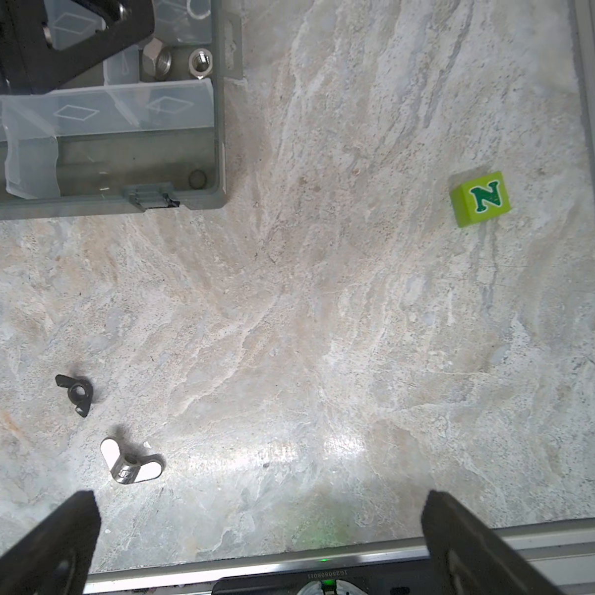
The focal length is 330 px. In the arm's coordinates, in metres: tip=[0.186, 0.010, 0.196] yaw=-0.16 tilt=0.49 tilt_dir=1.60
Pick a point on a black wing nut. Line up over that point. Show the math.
Black wing nut: at (77, 395)
Going straight down, the gripper lands at: (276, 386)
Offset right in the picture ≈ -0.176 m
Offset up in the picture ≈ -0.009 m
Picture right, in the arm's axes = (cos(yaw), sin(yaw)) = (cos(-0.16), sin(-0.16)) = (0.987, -0.159)
Picture up, in the arm's axes = (-sin(yaw), cos(yaw)) = (0.159, 0.987)
Move = offset right · picture right + offset up · picture up = -0.176 · (0.987, -0.159) + (-0.009) · (0.159, 0.987) = (-0.175, 0.019) m
Target = tip + move = (0.186, 0.010) + (-0.175, 0.019) = (0.011, 0.029) m
Length of the move = √((-0.175)² + 0.019²) = 0.176 m
Lined up before the move (within 0.02 m)? 0.176 ≥ 0.02, so no
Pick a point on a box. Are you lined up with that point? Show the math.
Box: at (215, 102)
Going straight down, the gripper lands at: (276, 386)
Offset right in the picture ≈ -0.040 m
Offset up in the picture ≈ 0.192 m
Picture right, in the arm's axes = (cos(yaw), sin(yaw)) = (cos(-0.16), sin(-0.16)) = (0.987, -0.159)
Picture up, in the arm's axes = (-sin(yaw), cos(yaw)) = (0.159, 0.987)
Move = offset right · picture right + offset up · picture up = -0.040 · (0.987, -0.159) + 0.192 · (0.159, 0.987) = (-0.009, 0.196) m
Target = tip + move = (0.186, 0.010) + (-0.009, 0.196) = (0.177, 0.206) m
Length of the move = √((-0.009)² + 0.196²) = 0.196 m
Lined up (within 0.02 m)? 0.196 ≥ 0.02, so no
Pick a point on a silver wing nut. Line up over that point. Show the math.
Silver wing nut: at (132, 464)
Going straight down, the gripper lands at: (276, 386)
Offset right in the picture ≈ -0.122 m
Offset up in the picture ≈ -0.062 m
Picture right, in the arm's axes = (cos(yaw), sin(yaw)) = (cos(-0.16), sin(-0.16)) = (0.987, -0.159)
Picture up, in the arm's axes = (-sin(yaw), cos(yaw)) = (0.159, 0.987)
Move = offset right · picture right + offset up · picture up = -0.122 · (0.987, -0.159) + (-0.062) · (0.159, 0.987) = (-0.130, -0.042) m
Target = tip + move = (0.186, 0.010) + (-0.130, -0.042) = (0.056, -0.032) m
Length of the move = √((-0.130)² + (-0.042)²) = 0.137 m
Lined up before the move (within 0.02 m)? 0.137 ≥ 0.02, so no
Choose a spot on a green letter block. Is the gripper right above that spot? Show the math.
Green letter block: at (481, 199)
Going straight down, the gripper lands at: (276, 386)
Offset right in the picture ≈ 0.152 m
Offset up in the picture ≈ 0.136 m
Picture right, in the arm's axes = (cos(yaw), sin(yaw)) = (cos(-0.16), sin(-0.16)) = (0.987, -0.159)
Picture up, in the arm's axes = (-sin(yaw), cos(yaw)) = (0.159, 0.987)
Move = offset right · picture right + offset up · picture up = 0.152 · (0.987, -0.159) + 0.136 · (0.159, 0.987) = (0.172, 0.110) m
Target = tip + move = (0.186, 0.010) + (0.172, 0.110) = (0.358, 0.120) m
Length of the move = √(0.172² + 0.110²) = 0.204 m
Lined up (within 0.02 m)? 0.204 ≥ 0.02, so no
